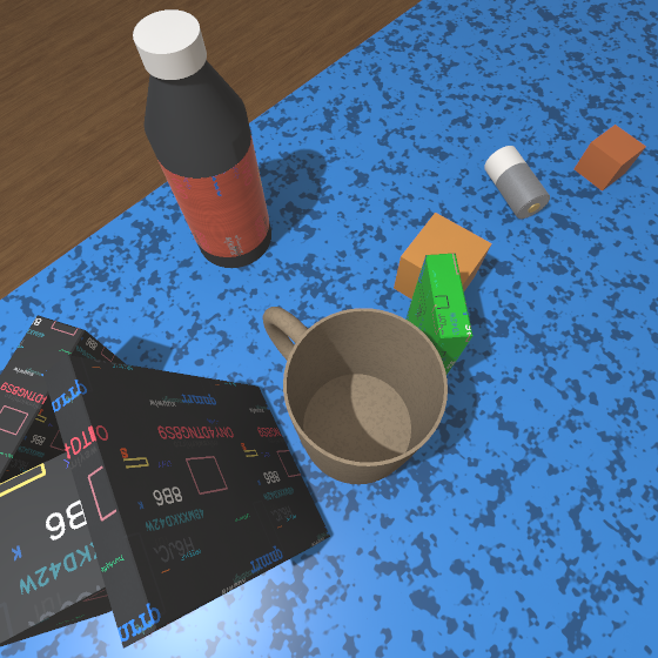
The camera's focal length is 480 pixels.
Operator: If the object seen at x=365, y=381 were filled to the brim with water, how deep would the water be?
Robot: roughly 9 cm
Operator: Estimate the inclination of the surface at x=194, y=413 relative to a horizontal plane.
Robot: roughly 66 degrees
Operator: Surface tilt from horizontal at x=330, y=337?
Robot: roughly 89 degrees
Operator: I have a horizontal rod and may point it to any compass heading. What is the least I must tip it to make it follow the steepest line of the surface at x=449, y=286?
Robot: roughly 0 degrees
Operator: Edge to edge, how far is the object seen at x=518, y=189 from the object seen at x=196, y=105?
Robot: roughly 17 cm
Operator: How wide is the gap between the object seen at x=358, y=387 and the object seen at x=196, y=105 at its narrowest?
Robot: roughly 7 cm
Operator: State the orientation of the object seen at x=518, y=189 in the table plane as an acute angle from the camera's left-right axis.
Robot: roughly 69 degrees
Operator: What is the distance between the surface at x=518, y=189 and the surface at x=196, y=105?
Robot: roughly 23 cm
